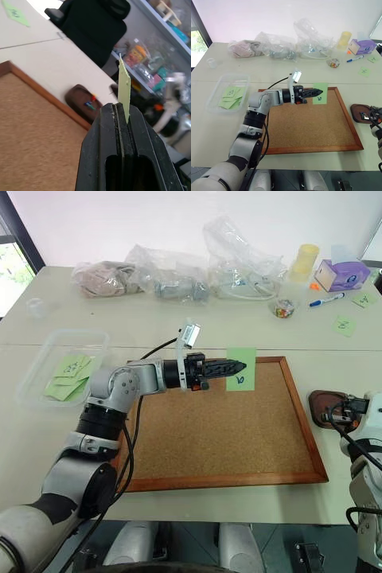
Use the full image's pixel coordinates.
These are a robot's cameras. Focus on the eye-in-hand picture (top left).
Question: In this image, which is closer: the blue pushpin at (90, 104) or the surface at (76, 137)?
Answer: surface at (76, 137)

Question: In this image, which is closer: the surface at (22, 124) or the surface at (119, 132)?
Answer: surface at (119, 132)

Question: In this image, which is closer: the surface at (107, 136) or the surface at (161, 127)?
Answer: surface at (107, 136)

Question: what is distance of the surface at (30, 101) to the camera
In cm, please. Leave out the unit.
Answer: 23.1

Question: please estimate depth for the surface at (153, 105)
In cm, please. Leave out the unit.
Answer: 26.1

Question: What is the distance between the surface at (119, 132) and the blue pushpin at (90, 104), measured point to point? In cm, please. Leave out the unit.
Answer: 28.3

